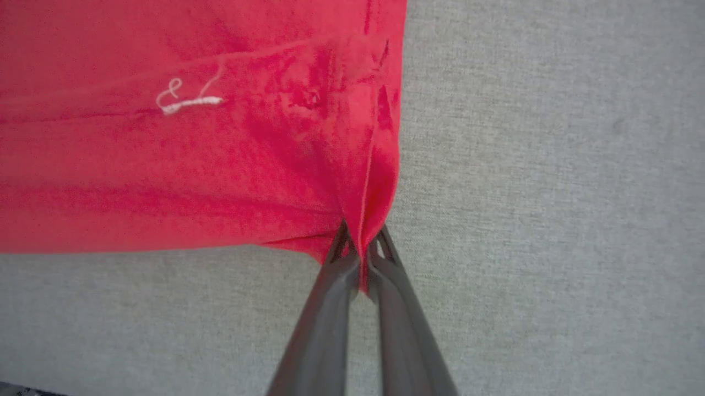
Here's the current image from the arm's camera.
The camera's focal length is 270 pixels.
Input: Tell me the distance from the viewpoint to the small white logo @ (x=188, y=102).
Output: 0.118m
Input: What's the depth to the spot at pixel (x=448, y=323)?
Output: 0.128m
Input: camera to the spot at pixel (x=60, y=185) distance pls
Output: 0.121m
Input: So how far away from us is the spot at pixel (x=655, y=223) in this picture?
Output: 0.129m
